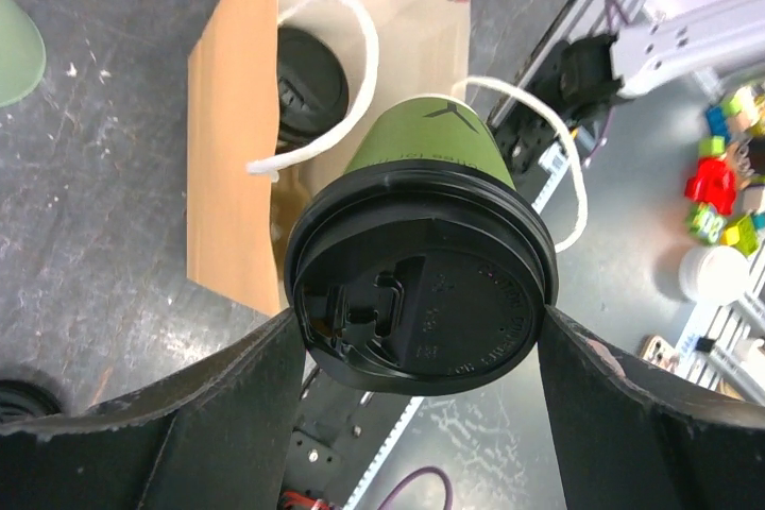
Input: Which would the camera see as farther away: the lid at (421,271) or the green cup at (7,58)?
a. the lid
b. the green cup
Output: b
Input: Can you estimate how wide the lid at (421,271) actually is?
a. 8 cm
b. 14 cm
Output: a
